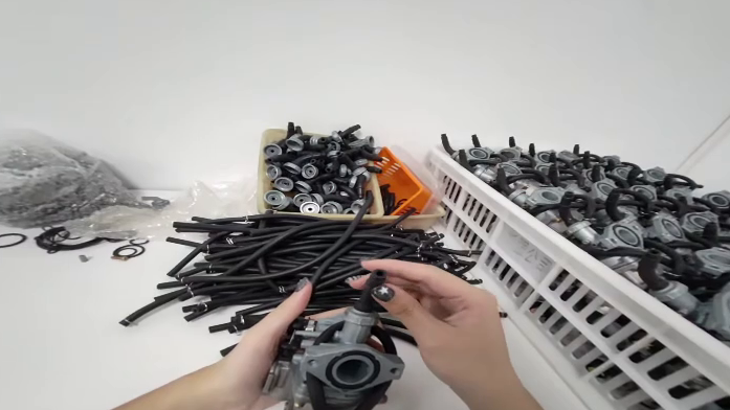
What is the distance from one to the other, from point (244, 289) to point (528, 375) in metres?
0.30

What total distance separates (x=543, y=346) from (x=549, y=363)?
2.1 cm

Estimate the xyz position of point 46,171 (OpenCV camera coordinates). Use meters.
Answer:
(-0.347, -0.046, 0.386)

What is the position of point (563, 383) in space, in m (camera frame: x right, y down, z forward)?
(0.184, 0.217, 0.266)

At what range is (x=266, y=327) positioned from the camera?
0.658 feet

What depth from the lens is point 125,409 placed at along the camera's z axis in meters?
0.18

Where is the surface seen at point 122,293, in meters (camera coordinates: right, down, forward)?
(-0.232, 0.113, 0.316)

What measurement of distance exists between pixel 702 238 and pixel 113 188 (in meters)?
0.69

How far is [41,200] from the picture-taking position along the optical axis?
0.38 metres

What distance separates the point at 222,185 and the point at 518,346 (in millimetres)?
497

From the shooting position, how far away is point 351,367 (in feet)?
0.59

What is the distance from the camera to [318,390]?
168mm

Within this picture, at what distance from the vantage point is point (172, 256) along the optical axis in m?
0.38

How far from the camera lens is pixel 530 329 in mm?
318

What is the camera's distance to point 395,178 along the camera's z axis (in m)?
0.56

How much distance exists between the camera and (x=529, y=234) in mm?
320
